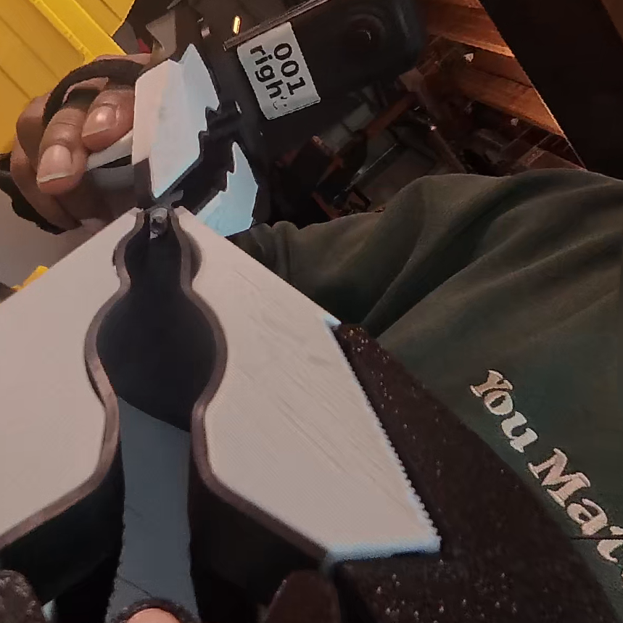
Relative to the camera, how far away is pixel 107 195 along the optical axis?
0.240m

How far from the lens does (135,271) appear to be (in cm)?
11.7

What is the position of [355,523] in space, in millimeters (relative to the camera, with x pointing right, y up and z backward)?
(3, -24, -72)

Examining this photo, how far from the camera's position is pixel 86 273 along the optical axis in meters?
0.101

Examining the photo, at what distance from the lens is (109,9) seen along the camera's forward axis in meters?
0.665

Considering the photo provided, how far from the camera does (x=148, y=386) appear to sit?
325 mm

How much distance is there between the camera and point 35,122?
222 mm

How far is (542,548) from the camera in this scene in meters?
0.074

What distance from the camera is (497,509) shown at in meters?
0.077

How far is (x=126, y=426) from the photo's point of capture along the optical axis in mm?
305
